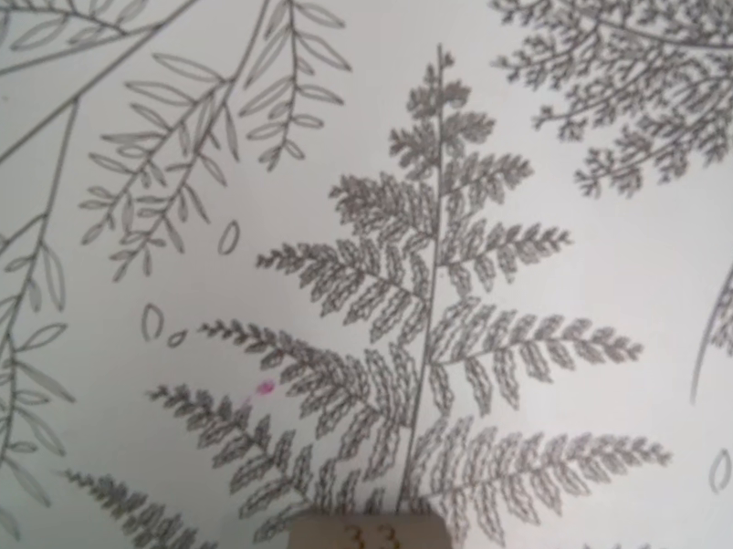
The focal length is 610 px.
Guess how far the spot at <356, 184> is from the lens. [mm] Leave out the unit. 92
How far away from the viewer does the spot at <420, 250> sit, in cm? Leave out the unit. 9.5
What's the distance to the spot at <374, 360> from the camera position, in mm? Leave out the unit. 96
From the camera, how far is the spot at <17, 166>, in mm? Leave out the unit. 88
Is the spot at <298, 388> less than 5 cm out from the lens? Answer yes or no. No
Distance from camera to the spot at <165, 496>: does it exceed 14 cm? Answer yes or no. No
